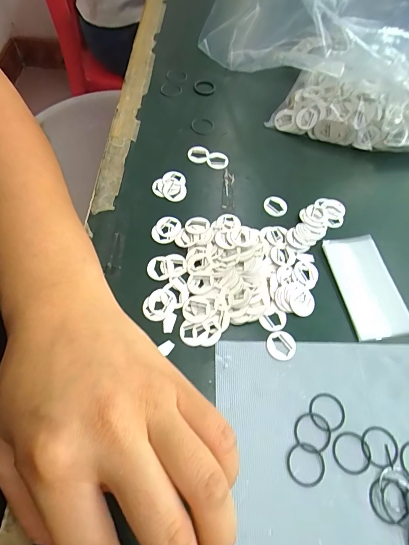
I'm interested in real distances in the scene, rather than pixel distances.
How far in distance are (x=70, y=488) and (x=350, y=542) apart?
14.1 cm

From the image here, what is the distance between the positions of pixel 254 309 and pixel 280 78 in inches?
9.98

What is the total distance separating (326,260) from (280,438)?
12.4cm

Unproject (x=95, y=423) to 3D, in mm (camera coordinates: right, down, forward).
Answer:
(-40, 56, 124)

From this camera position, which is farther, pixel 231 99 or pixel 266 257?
pixel 231 99

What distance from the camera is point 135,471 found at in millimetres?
120

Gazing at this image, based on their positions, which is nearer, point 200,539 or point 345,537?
point 200,539

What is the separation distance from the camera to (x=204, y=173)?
27.8cm

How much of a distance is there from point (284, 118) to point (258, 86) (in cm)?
6.1

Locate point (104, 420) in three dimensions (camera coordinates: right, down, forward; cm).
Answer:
(-3.7, 5.5, 12.5)

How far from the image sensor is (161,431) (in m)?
0.13

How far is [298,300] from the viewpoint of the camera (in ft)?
0.74

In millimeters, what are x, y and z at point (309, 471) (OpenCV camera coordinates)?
(56, 107, 181)

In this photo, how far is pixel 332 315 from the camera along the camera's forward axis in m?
0.22

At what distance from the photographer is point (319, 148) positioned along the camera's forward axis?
30.6 centimetres

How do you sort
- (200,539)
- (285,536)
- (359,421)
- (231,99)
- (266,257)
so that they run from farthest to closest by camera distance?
(231,99) > (266,257) > (359,421) > (285,536) > (200,539)

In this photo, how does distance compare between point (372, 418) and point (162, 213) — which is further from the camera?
point (162, 213)

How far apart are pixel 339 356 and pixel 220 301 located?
0.269 ft

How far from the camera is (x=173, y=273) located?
0.756ft

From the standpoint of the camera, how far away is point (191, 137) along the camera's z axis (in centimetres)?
29.7

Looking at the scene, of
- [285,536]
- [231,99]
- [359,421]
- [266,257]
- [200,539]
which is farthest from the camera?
[231,99]

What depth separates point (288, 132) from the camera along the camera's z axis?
1.005 ft

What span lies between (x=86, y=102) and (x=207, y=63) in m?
0.51
